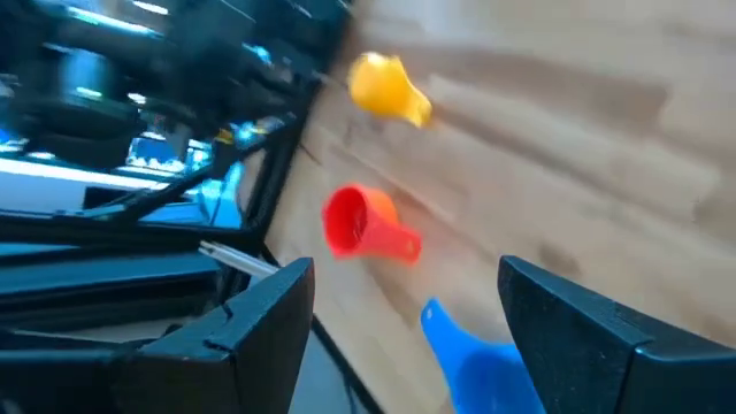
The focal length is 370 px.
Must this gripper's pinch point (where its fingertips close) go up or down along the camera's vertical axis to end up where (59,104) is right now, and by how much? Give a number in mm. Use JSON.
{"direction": "up", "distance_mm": 85}

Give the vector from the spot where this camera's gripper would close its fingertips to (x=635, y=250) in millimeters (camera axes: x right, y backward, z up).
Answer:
(178, -158, -13)

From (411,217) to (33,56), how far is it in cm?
34.7

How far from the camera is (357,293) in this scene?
0.477 meters

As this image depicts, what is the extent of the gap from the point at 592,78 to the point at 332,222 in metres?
0.294

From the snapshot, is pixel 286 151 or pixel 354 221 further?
pixel 286 151

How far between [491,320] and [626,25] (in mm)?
267

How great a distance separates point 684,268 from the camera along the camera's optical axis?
0.807 ft

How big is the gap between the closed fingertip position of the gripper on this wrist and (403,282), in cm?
32.2

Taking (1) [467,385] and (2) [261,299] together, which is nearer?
(2) [261,299]

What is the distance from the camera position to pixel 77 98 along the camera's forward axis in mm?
242

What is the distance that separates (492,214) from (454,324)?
0.108 metres

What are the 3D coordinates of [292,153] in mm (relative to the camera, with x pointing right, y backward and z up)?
(-139, -628, 91)

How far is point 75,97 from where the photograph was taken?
24.2 centimetres

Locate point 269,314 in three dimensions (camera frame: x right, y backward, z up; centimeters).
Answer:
(-2.0, -7.2, -2.1)

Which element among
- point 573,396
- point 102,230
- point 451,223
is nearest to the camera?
point 573,396

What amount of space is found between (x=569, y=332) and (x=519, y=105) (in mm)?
313

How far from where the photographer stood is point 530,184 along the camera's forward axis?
33.0 cm

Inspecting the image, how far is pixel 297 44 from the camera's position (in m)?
0.550

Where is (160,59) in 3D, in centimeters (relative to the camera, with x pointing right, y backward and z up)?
(-17.5, -30.1, 12.1)

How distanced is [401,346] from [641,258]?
0.818 feet

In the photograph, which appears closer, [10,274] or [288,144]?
[288,144]

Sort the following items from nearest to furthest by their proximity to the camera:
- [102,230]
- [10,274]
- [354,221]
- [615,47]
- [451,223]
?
[615,47] → [451,223] → [354,221] → [102,230] → [10,274]

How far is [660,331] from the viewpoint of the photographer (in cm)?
6.3

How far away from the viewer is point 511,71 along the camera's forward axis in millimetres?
355

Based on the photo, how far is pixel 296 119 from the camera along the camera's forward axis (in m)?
0.603

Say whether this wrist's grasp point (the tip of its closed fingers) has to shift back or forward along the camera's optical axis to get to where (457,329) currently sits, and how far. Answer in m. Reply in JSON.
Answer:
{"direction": "forward", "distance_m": 0.209}
